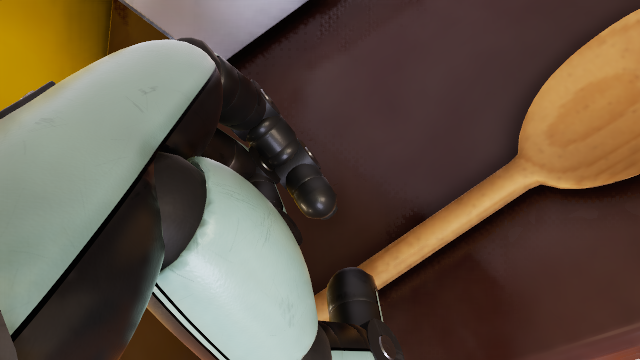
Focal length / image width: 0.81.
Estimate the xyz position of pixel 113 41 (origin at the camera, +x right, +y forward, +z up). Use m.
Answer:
(-0.173, 0.440, 0.116)

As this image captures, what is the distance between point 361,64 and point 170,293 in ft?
0.612

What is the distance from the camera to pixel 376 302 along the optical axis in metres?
0.152

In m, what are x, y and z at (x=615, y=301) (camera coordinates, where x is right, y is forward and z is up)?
(0.086, 0.152, -0.035)

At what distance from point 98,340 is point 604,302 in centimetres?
14.3

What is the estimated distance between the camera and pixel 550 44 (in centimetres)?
19.8

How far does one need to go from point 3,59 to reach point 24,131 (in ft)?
1.102

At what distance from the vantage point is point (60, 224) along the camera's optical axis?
0.214 ft

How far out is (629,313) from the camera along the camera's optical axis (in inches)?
5.88

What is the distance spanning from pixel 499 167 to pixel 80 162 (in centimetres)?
15.3

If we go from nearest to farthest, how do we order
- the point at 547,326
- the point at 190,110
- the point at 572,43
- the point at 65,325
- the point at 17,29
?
1. the point at 65,325
2. the point at 190,110
3. the point at 547,326
4. the point at 572,43
5. the point at 17,29

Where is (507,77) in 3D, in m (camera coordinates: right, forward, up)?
(0.073, 0.203, 0.040)

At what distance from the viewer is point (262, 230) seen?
3.74 inches

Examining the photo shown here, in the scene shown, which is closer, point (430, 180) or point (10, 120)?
point (10, 120)

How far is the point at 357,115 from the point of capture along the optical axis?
24.2cm

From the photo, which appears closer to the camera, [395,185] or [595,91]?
[595,91]

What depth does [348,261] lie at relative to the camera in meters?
0.213

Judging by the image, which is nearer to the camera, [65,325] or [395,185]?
[65,325]

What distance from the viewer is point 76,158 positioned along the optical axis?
7.4cm

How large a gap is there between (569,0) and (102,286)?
199mm

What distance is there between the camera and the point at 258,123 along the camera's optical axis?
17.7 centimetres

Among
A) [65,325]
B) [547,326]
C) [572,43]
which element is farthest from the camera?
[572,43]

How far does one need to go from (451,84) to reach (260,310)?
152 mm
